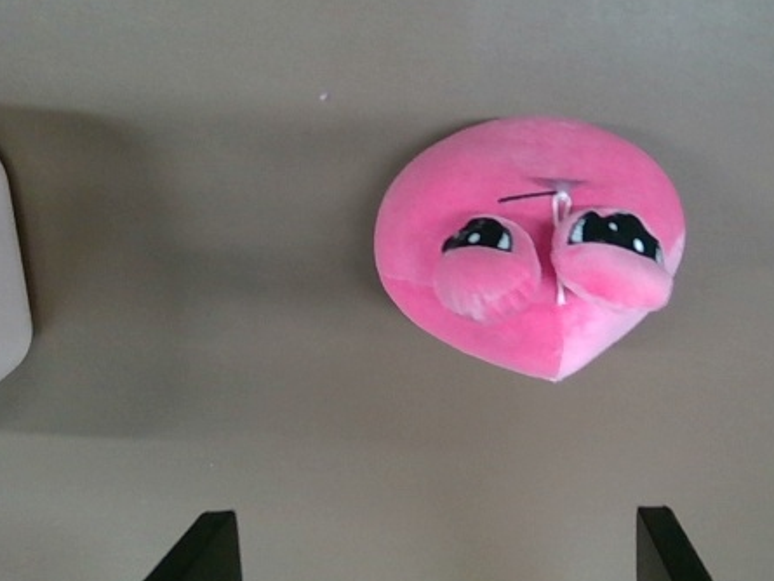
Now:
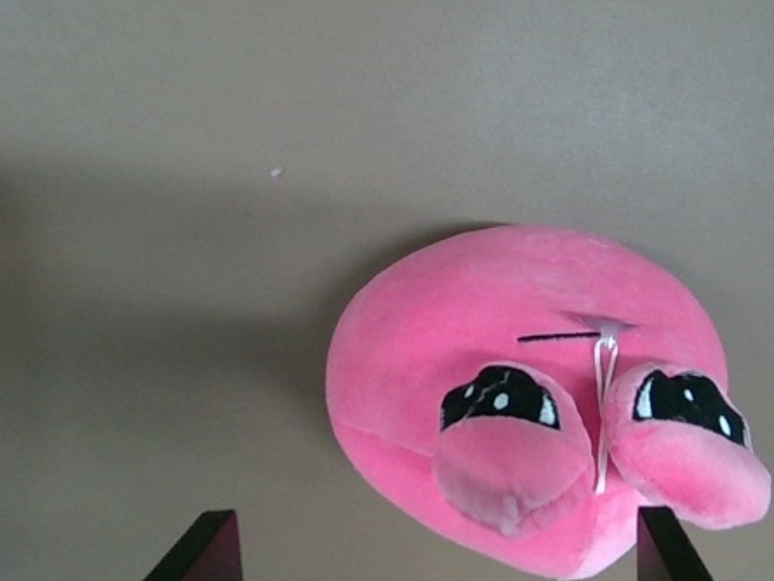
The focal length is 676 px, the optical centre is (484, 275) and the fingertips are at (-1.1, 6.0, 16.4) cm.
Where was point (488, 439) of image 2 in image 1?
[462, 261]
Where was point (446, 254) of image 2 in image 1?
[449, 145]
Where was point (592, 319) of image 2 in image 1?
[553, 181]
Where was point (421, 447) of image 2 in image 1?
[432, 281]
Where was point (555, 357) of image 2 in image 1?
[524, 210]
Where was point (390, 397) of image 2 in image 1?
[413, 251]
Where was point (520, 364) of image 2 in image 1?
[494, 215]
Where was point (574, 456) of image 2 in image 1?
[520, 268]
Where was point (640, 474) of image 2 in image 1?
[572, 279]
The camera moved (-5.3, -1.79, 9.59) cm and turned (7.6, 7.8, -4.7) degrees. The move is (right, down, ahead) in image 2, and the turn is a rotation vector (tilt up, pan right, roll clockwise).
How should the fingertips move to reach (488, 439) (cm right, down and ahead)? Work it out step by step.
In image 1: (462, 261)
Lens distortion: small
Corrected for the turn = (462, 261) rotated by (-7.6, -7.8, 4.7) degrees = (366, 346)
Shift in x = 366 - 488 = -122 px
Pixels from centre = 366 - 484 = -118 px
Depth = (focal length * move right - pixels from centre * move ahead) / shift = (676 * (-5.3) - (-118) * 9.59) / (-122) = (-3582.8 - (-1131.62)) / (-122) = -2451.18 / (-122) = 20.1 cm
Right of the camera = (x - centre x) * depth / focal length = (488 - 484) * 20.1 / 676 = 0.1 cm
Down from the camera = (y - centre y) * depth / focal length = (439 - 275) * 20.1 / 676 = 4.9 cm
From the fingertips = (right, down, depth) - fingertips = (0.1, 4.9, 20.1) - (-1.1, 6.0, 16.4) = (1.2, -1.1, 3.7) cm
Between the fingers? no
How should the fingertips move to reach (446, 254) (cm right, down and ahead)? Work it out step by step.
In image 1: (449, 145)
Lens distortion: small
Corrected for the turn = (449, 145) rotated by (-7.6, -7.8, 4.7) degrees = (364, 229)
Shift in x = 364 - 446 = -82 px
Pixels from centre = 364 - 484 = -120 px
Depth = (focal length * move right - pixels from centre * move ahead) / shift = (676 * (-5.3) - (-120) * 9.59) / (-82) = (-3582.8 - (-1150.8)) / (-82) = -2432 / (-82) = 29.7 cm
Right of the camera = (x - centre x) * depth / focal length = (446 - 484) * 29.7 / 676 = -1.7 cm
Down from the camera = (y - centre y) * depth / focal length = (254 - 275) * 29.7 / 676 = -0.9 cm
From the fingertips = (right, down, depth) - fingertips = (-1.7, -0.9, 29.7) - (-1.1, 6.0, 16.4) = (-0.6, -6.9, 13.3) cm
Between the fingers? no
